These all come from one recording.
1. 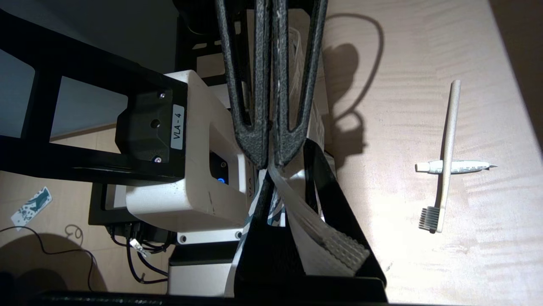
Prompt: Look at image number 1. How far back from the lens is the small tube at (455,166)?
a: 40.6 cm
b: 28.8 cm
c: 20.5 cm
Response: b

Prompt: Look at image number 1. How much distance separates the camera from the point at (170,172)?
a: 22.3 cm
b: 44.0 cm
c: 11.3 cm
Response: a

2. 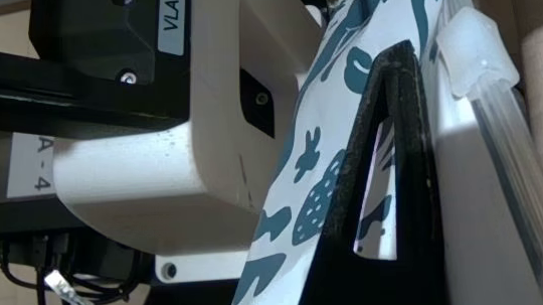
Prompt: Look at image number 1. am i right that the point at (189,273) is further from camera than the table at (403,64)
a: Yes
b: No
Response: a

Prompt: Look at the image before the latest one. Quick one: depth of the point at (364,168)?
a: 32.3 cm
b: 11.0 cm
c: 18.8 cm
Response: a

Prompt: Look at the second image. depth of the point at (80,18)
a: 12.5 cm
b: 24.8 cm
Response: b

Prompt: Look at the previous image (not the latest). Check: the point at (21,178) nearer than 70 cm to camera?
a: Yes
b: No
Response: b

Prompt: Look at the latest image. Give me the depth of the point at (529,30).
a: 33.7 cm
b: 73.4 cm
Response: a

